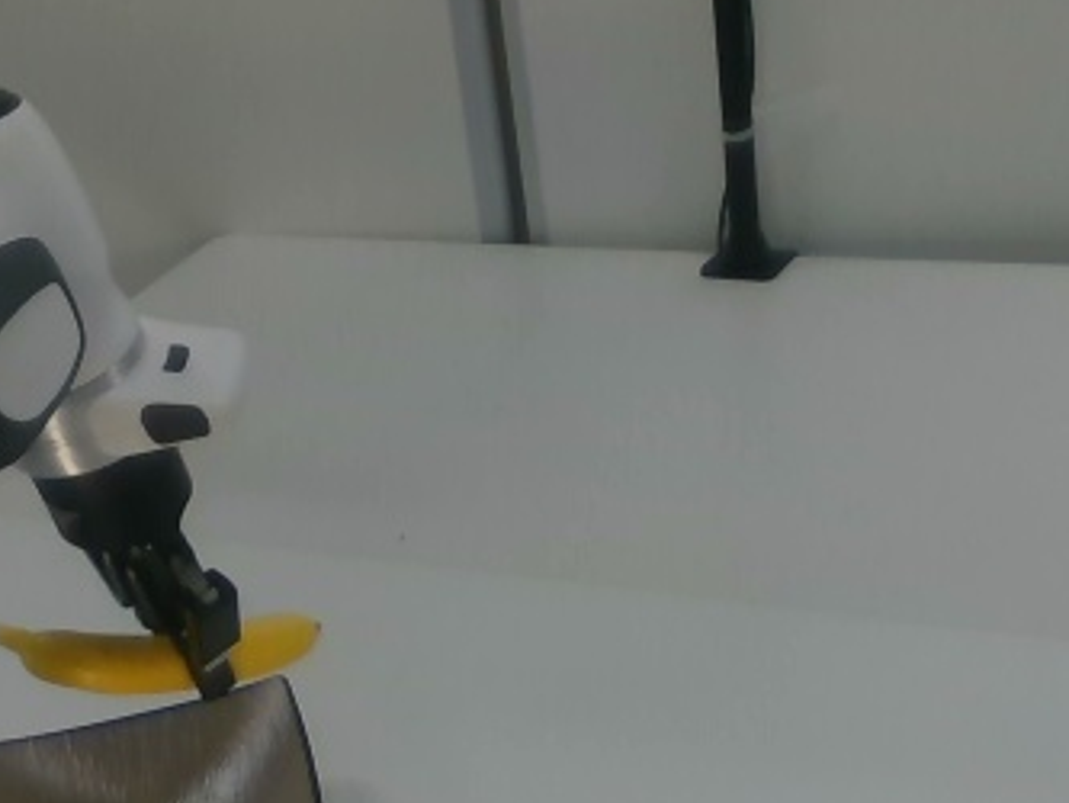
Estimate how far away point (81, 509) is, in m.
0.982
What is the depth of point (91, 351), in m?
0.926
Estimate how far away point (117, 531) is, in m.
0.992
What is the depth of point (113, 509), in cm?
98.3
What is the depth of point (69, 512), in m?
0.987
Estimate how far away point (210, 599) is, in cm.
100.7
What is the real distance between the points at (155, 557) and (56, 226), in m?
0.190
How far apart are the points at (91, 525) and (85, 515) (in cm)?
0.7
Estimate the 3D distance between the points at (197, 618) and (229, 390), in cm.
12.6
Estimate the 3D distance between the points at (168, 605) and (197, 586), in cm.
5.2
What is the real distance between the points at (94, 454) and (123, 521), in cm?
4.8
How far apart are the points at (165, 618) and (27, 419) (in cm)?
20.9
